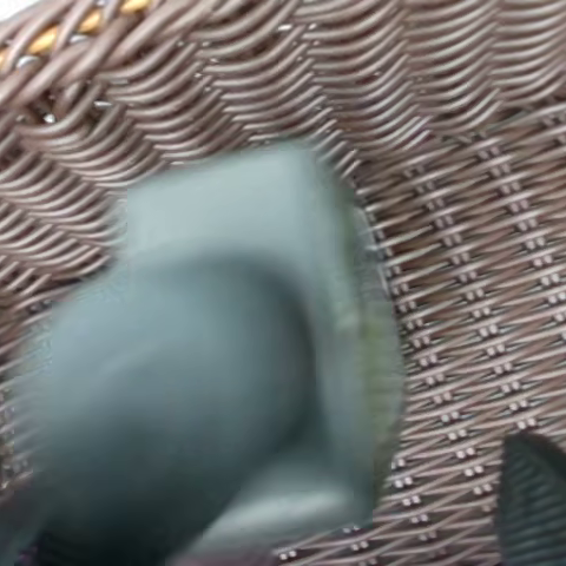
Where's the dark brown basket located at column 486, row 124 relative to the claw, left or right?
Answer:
Right
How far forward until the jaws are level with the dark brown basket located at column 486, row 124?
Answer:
Approx. 11.2 cm
